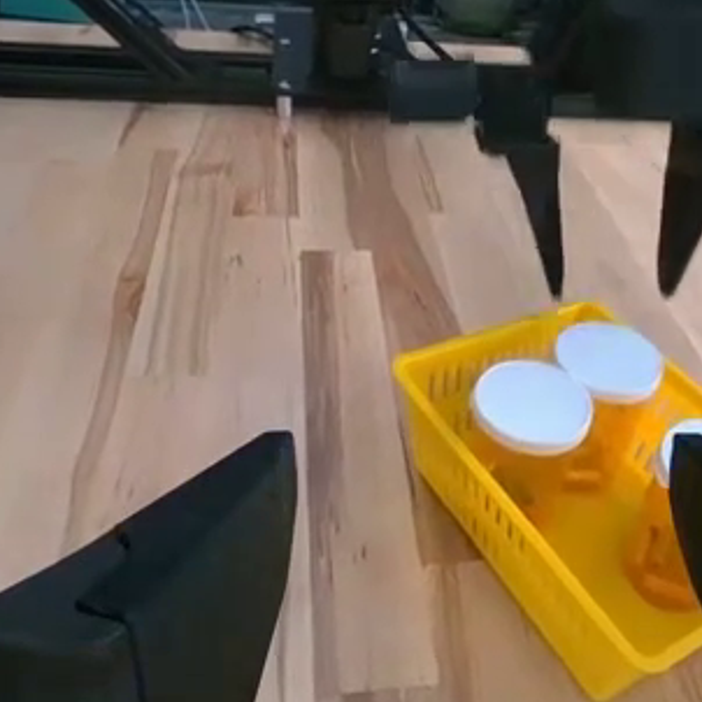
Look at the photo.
For the pill bottle located at (654, 554) to get to the white cap located at (531, 403), it must be dragged across the image to the left.
Vertical direction in the photo, the white cap located at (531, 403) to the pill bottle located at (654, 554): down.
To get the pill bottle located at (654, 554) to the position of the basket located at (619, 640), move it in camera terms 3.3 centimeters to the left, 0.5 centimeters down and 7.2 centimeters back.
